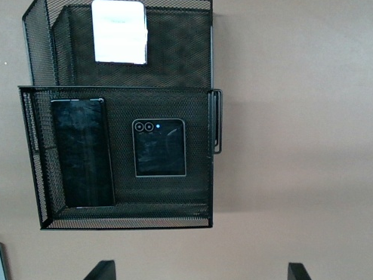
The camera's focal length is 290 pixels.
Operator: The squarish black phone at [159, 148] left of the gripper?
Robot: Yes
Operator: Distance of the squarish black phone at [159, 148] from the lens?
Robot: 40.6 cm
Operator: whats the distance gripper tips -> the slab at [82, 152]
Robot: 31.1 cm
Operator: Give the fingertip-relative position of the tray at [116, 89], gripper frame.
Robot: Left: 13.0 cm, up: 13.2 cm, forward: 24.4 cm
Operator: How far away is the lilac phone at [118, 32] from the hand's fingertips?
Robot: 38.7 cm
